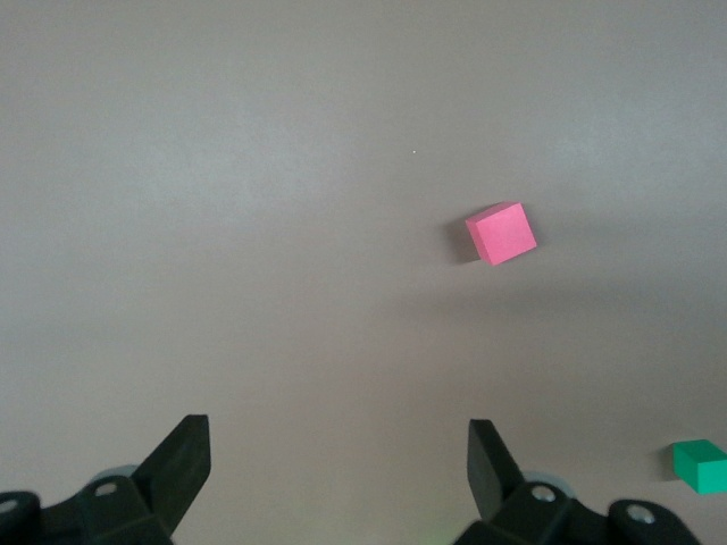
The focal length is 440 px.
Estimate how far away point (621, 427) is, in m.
0.646
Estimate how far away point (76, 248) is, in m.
0.610
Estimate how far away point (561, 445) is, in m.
0.653
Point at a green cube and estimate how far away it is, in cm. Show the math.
Position in the image: (700, 462)
Edges: (699, 441), (699, 493)
Size in the image = 493 - 441 = 52 px
True size ~ 7.2 cm
Distance = focal length * true size / size in the image = 440 * 7.2 / 52 = 60.9 cm
